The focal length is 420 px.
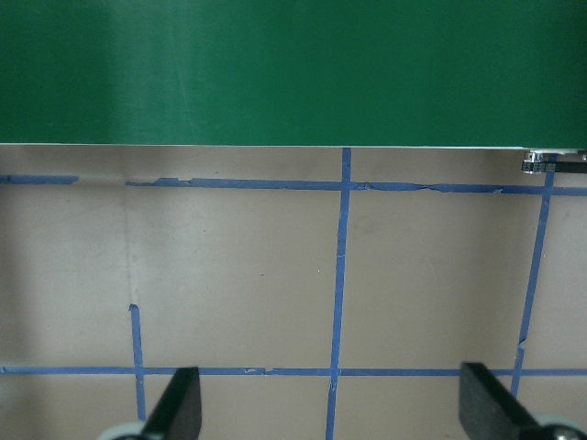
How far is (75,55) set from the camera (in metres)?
0.381

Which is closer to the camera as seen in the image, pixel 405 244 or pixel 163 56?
pixel 163 56

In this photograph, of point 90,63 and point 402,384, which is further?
point 402,384

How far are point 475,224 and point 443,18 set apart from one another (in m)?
0.233

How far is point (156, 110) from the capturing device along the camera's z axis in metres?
0.391

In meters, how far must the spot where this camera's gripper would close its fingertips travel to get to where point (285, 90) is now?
0.293

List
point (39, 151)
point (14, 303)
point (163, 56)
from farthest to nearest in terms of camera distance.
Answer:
point (14, 303) > point (39, 151) > point (163, 56)

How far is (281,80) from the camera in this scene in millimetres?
390

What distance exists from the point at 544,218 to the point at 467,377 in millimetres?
433

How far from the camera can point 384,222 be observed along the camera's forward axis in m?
0.495

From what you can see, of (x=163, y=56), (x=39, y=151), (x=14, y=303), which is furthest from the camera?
(x=14, y=303)

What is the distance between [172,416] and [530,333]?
0.537 meters

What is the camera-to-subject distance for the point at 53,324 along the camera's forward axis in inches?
20.18

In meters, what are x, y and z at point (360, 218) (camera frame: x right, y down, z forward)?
(0.072, 0.002, 0.493)

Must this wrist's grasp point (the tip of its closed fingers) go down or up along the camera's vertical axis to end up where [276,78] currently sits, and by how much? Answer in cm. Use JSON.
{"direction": "up", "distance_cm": 18.8}

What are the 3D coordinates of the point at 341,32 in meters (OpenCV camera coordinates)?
(0.038, -0.167, 0.382)

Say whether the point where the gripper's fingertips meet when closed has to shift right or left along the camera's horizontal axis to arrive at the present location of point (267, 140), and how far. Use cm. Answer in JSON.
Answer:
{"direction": "left", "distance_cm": 4.1}

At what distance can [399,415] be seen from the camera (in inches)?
21.81

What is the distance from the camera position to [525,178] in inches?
19.17

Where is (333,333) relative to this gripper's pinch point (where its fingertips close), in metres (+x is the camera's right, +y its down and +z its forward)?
(0.032, 0.084, 0.365)

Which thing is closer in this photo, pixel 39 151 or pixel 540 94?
pixel 540 94

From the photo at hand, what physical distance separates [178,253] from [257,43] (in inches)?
9.93

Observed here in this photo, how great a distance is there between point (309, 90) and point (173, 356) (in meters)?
0.360

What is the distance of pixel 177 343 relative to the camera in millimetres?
523

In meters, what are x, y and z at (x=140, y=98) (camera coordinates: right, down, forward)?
(-0.146, -0.109, 0.390)

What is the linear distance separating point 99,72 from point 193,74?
0.086 metres

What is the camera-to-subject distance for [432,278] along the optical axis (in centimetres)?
51.2
